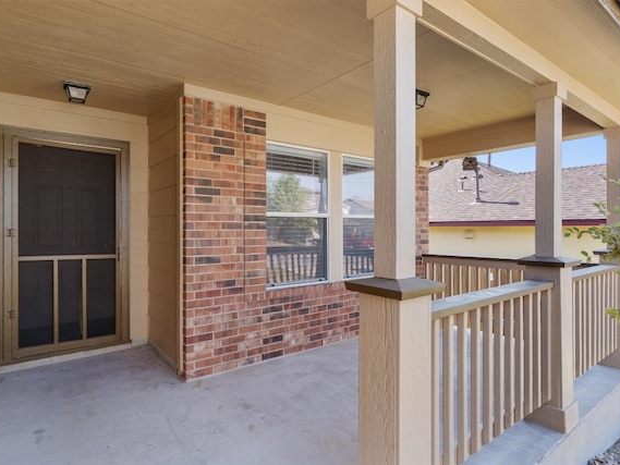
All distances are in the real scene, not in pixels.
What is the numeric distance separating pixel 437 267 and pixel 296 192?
227cm

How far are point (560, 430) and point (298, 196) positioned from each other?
292cm

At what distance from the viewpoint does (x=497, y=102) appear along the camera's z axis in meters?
3.77

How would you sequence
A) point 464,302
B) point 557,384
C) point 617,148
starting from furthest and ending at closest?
point 617,148 > point 557,384 > point 464,302

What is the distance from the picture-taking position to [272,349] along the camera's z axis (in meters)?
3.70

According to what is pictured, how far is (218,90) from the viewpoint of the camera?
3.30 m

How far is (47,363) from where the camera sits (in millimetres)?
3444

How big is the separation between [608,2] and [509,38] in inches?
19.2

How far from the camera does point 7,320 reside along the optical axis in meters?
3.29

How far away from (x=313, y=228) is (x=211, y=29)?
2336mm

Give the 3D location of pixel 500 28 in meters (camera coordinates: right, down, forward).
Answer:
(1.08, -1.16, 2.11)

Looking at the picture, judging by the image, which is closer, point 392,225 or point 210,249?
point 392,225

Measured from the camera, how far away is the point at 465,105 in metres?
3.83

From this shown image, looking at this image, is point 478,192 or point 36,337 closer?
point 36,337

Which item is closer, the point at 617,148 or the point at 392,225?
the point at 392,225

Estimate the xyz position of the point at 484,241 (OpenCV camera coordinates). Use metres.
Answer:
(4.87, 0.25, 10.37)

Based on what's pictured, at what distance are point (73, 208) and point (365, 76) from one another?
3.12m

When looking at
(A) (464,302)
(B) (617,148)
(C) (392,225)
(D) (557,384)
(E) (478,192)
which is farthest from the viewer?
(E) (478,192)

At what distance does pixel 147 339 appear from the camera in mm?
4052

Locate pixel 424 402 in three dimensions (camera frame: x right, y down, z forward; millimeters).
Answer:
(499, 743, 1612)

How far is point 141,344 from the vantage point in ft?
13.1

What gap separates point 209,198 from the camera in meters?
3.27

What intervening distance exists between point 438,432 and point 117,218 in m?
3.61
